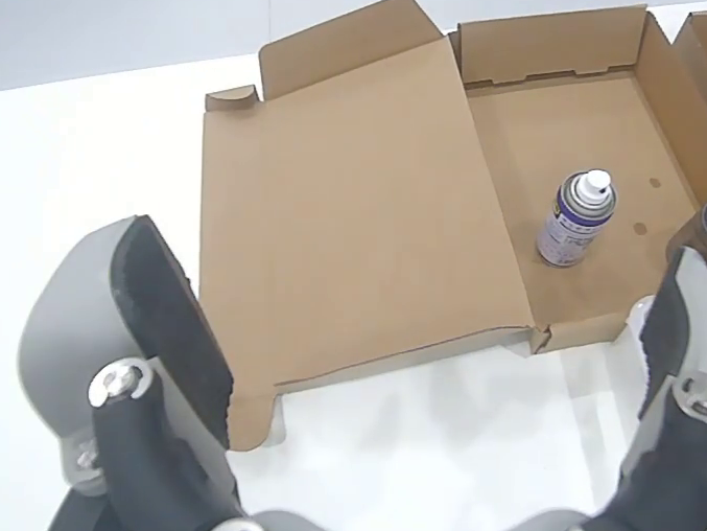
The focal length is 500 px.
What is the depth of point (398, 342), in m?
0.381
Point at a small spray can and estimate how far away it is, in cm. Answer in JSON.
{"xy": [582, 207], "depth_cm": 37.1}
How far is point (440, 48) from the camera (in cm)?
49.8
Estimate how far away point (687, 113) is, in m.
0.486
